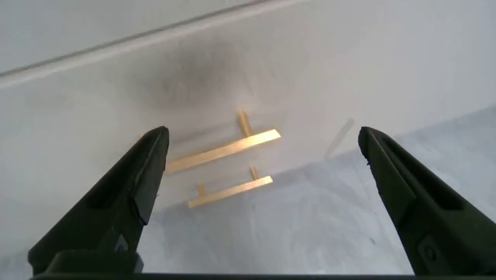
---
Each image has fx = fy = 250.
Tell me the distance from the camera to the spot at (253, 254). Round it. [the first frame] 64 centimeters
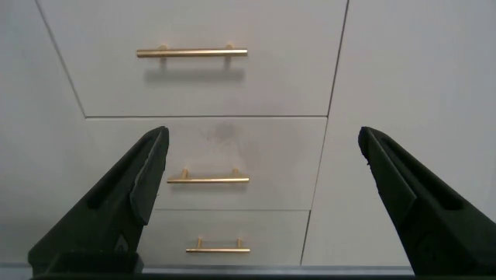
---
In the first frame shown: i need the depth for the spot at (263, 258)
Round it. 64 centimeters
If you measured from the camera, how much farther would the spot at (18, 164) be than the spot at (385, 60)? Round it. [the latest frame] 12 centimeters
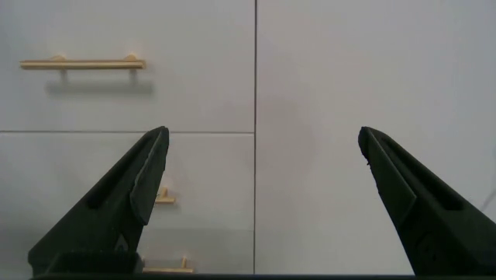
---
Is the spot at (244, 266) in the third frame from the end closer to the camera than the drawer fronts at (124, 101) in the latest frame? No
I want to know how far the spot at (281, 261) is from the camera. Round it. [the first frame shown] 64 centimeters
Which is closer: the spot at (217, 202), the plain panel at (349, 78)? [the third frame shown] The plain panel at (349, 78)
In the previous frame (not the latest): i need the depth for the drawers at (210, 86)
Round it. 39 centimeters
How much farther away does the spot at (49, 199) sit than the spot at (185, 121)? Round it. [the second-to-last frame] 13 centimeters
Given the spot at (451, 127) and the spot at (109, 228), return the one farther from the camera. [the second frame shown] The spot at (451, 127)
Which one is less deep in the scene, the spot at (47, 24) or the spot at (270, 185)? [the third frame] The spot at (47, 24)
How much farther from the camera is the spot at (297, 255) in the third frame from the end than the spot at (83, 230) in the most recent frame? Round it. 57 centimeters
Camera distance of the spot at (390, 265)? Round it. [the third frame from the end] 63 centimeters
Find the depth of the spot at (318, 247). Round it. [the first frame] 64 centimeters
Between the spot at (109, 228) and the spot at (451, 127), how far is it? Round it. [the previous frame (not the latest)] 55 centimeters
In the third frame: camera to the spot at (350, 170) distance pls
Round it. 42 centimeters
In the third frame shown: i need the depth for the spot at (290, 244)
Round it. 56 centimeters
